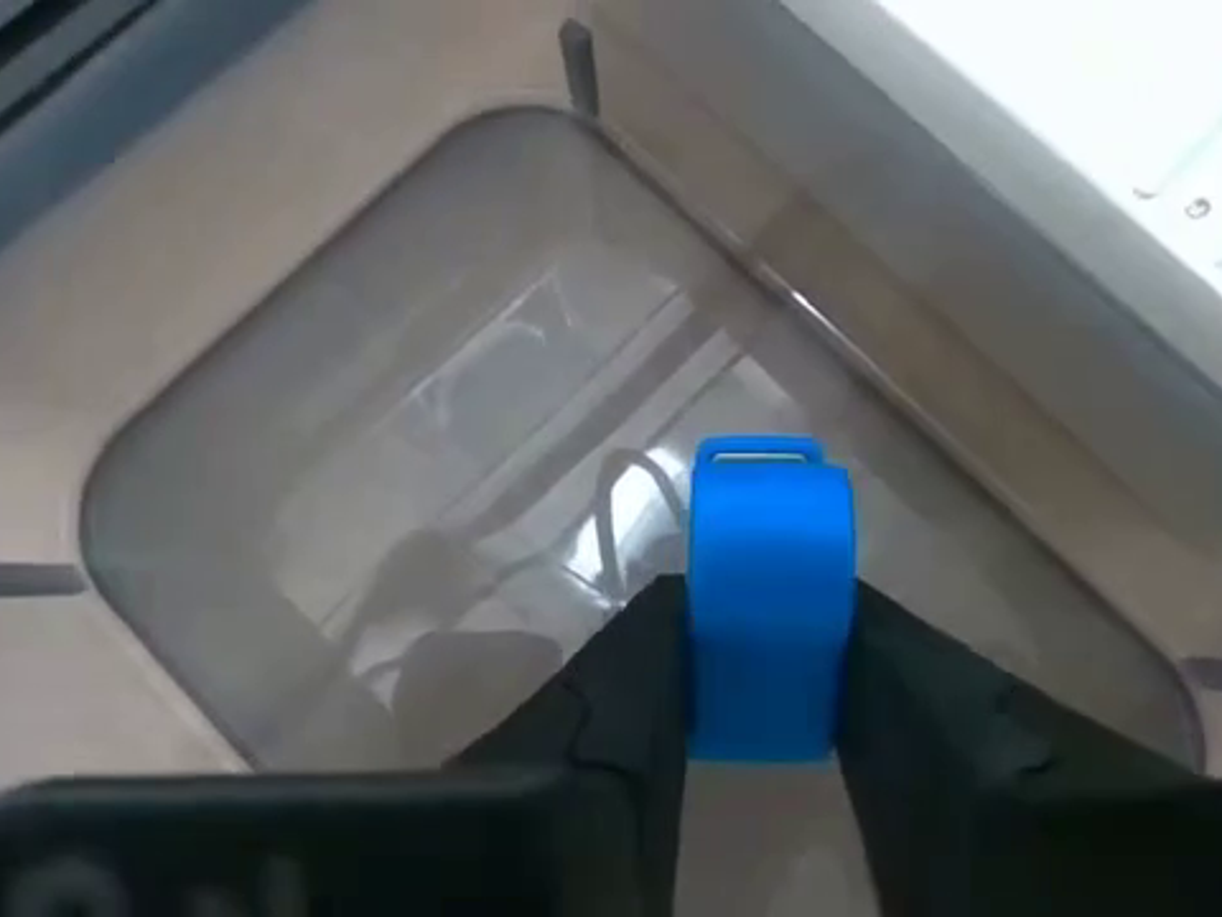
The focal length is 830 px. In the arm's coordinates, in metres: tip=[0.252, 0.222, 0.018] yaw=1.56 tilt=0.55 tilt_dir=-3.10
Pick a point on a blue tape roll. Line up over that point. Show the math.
Blue tape roll: at (772, 500)
Spot straight below the gripper: (766, 610)
Gap right in the picture ≈ 0.001 m
Gap up in the picture ≈ 0.012 m
Picture right, in the arm's axes = (cos(yaw), sin(yaw)) = (cos(1.56), sin(1.56)) = (0.011, 1.000)
Picture up, in the arm's axes = (-sin(yaw), cos(yaw)) = (-1.000, 0.011)
Move = gap right × picture right + gap up × picture up = 0.001 × (0.011, 1.000) + 0.012 × (-1.000, 0.011) = (-0.012, 0.001) m
Goal = tip + move = (0.252, 0.222) + (-0.012, 0.001) = (0.240, 0.223) m
Length of the move = √((-0.012)² + 0.001²) = 0.012 m
Already lined up (within 0.02 m)? 0.012 < 0.02, so yes
